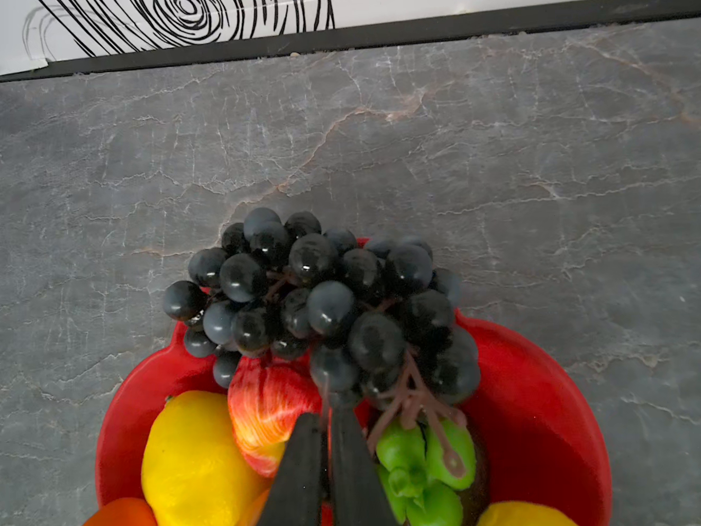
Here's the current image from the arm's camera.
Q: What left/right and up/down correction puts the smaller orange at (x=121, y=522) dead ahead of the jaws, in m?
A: Roughly 0.091 m to the left and 0.099 m down.
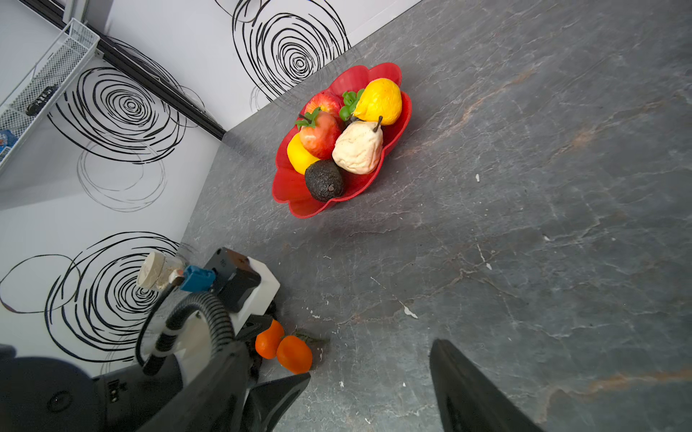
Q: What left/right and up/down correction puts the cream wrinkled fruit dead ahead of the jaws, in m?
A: Roughly 0.027 m to the right and 0.015 m up.
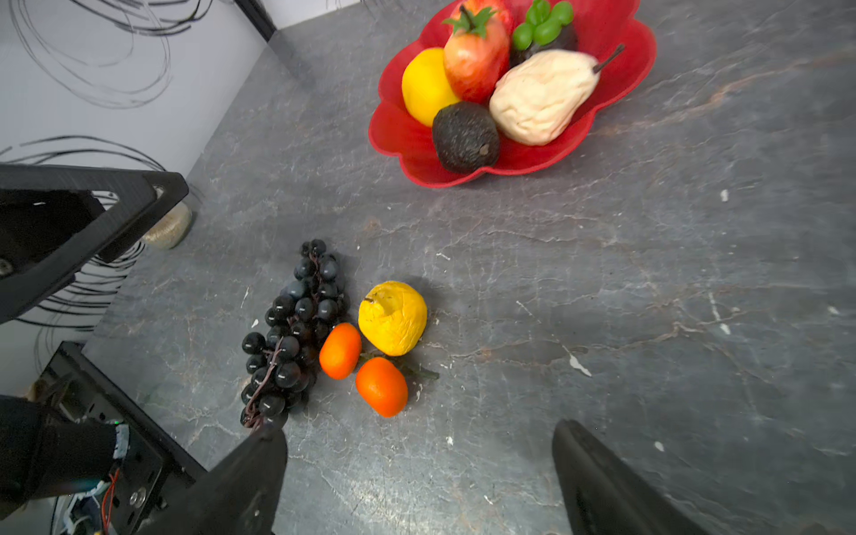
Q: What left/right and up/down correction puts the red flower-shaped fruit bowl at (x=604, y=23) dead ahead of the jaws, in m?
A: Roughly 0.170 m to the right and 0.148 m up.
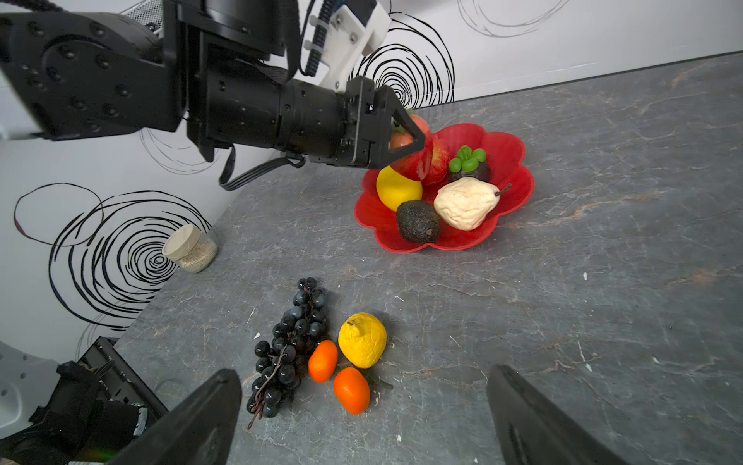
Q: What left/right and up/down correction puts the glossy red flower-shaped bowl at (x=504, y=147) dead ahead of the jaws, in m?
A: Roughly 0.213 m to the right and 0.017 m up.
